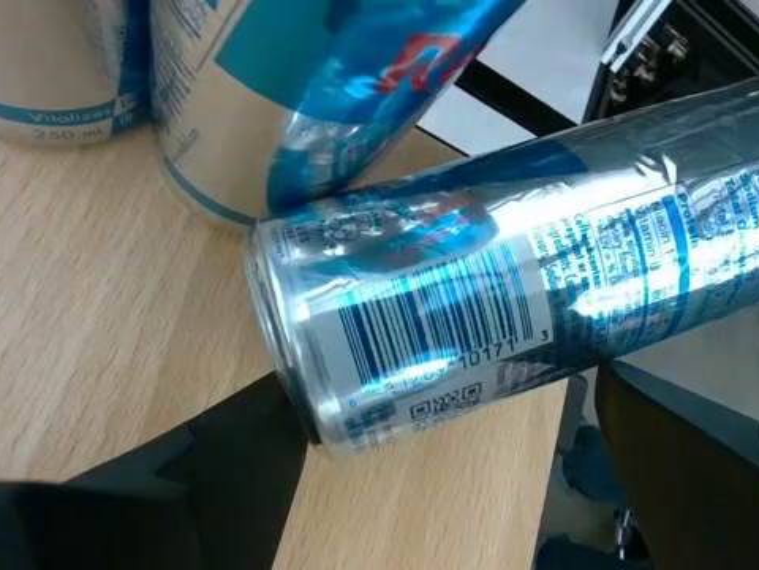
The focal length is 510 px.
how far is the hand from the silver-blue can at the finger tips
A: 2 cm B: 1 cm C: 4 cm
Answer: C
